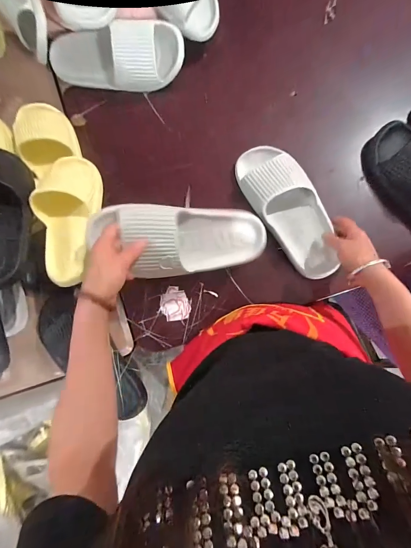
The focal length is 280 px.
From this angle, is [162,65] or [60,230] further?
[162,65]

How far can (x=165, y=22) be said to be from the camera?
499mm

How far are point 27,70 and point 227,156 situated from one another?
442mm

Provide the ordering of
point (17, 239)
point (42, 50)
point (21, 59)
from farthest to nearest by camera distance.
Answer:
point (21, 59) → point (42, 50) → point (17, 239)

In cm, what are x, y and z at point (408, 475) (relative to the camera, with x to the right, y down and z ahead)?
(10.6, 10.5, 14.6)

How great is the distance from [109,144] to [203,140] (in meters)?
0.192

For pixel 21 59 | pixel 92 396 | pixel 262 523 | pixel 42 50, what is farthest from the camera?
pixel 21 59

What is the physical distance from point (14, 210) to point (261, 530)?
1.650 ft

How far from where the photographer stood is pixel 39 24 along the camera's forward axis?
465 mm

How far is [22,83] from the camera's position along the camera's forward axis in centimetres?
58.1

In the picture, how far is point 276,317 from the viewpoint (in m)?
0.364

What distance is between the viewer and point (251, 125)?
0.577 meters

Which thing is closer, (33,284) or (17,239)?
(17,239)

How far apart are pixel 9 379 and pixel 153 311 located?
31.7cm

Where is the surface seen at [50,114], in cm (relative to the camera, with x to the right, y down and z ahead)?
(-30.5, -31.4, 55.1)

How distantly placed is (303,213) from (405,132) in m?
0.231

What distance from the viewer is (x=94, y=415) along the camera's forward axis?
33.0cm

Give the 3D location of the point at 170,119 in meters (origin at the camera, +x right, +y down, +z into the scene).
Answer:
(-0.071, -0.317, 0.572)

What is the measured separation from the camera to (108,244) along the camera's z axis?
1.219 feet

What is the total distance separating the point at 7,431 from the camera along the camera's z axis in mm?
666

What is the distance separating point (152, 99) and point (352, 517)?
66.7cm

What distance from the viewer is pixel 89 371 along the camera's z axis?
1.120ft
